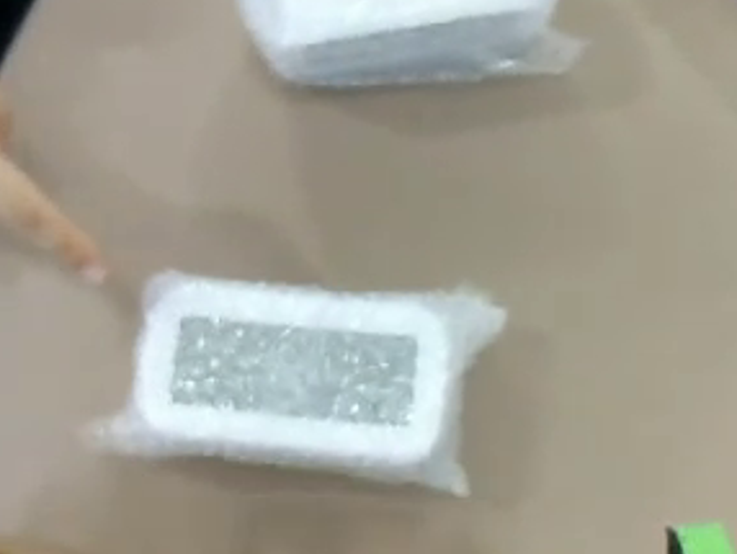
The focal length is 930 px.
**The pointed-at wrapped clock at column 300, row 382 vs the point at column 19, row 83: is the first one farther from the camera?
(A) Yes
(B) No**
(B) No

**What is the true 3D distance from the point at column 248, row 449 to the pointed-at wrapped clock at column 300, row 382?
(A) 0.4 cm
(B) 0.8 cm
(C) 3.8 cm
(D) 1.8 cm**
(C) 3.8 cm

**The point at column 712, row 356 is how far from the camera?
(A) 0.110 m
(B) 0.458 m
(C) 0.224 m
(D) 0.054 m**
(B) 0.458 m

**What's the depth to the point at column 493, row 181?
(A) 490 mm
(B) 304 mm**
(A) 490 mm

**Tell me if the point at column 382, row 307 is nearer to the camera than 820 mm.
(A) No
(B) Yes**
(B) Yes

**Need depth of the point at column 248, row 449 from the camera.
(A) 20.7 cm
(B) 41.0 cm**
(B) 41.0 cm

